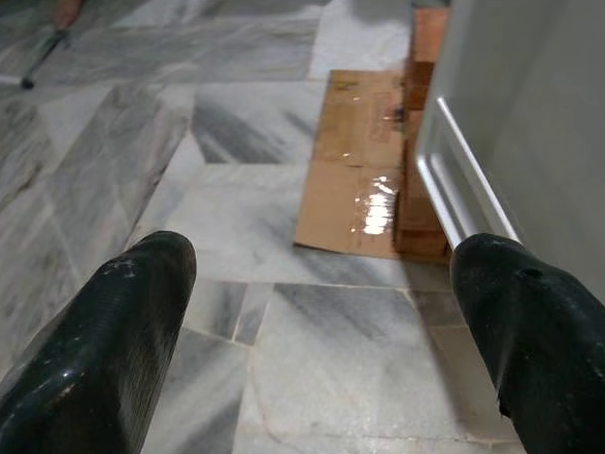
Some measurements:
Tell me the distance from the viewpoint to pixel <379, 153>.
Roughly 102.7 centimetres.
Tell me the distance from the viewpoint to pixel <112, 271>.
Roughly 7.2 centimetres.
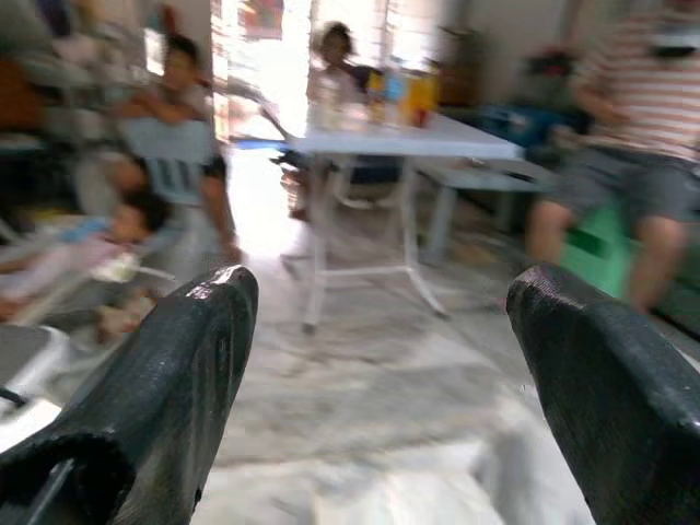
Tell me the distance from the viewpoint to pixel <650, 334>.
Roughly 6.8 centimetres.
Tell me the distance from the viewpoint to pixel <382, 480>.
Roughly 109.4 centimetres.
